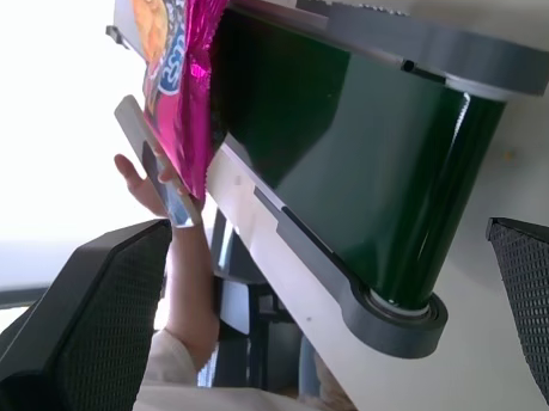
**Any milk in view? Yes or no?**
no

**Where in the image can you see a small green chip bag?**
no small green chip bag in this image

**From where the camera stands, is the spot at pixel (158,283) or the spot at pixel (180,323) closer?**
the spot at pixel (158,283)

